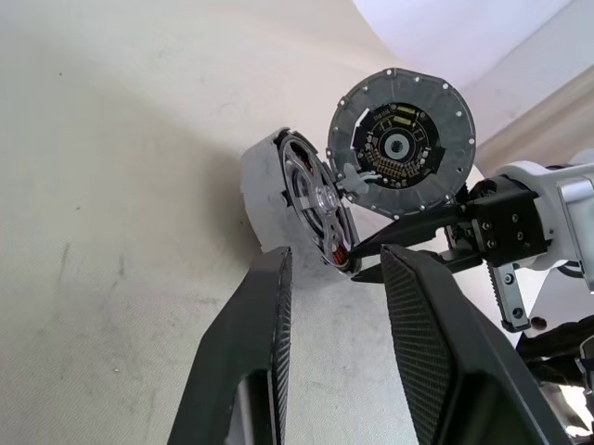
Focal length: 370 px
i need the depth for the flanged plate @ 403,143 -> About 205 mm from the camera.
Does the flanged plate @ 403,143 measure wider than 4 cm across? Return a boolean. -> true
